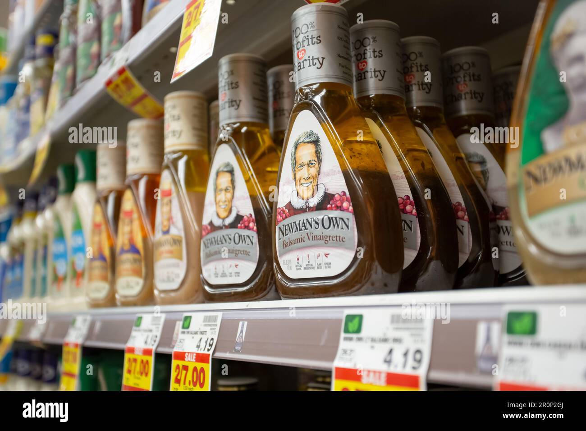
Q1. From this photo, how wide is the bottle cap at (377, 58)? I need it in meters. Round it.
A1. 0.04 meters.

Q2. I want to know how far the price tag at (382, 351) is from the camera.
a: 0.79 meters
b: 0.50 meters
c: 1.26 meters
A2. b

Q3. Quick check: width of the price tag at (382, 351)?
a: 0.04 meters
b: 0.06 meters
A3. b

Q4. Which is closest to the camera between the newman's own label at (313, 206) and the yellow price tag at (133, 94)?
a: the yellow price tag
b: the newman's own label
A4. b

Q5. How long is the salad dressing bottle at (331, 176) from one end to the other?
a: 0.98 meters
b: 0.10 meters
c: 0.21 meters
d: 0.46 meters
A5. c

Q6. Would a 0.19 meters slot accommodate the salad dressing bottle at (331, 176) widthwise?
a: No
b: Yes
A6. b

Q7. how long is the bottle cap at (377, 58)
a: 0.20 meters
b: 0.11 meters
c: 0.03 meters
d: 0.06 meters
A7. d

Q8. What's the as-the-crow-flies distance from the newman's own label at (313, 206) to the bottle cap at (377, 58)?
a: 0.49 meters
b: 0.21 meters
c: 0.14 meters
d: 0.32 meters
A8. c

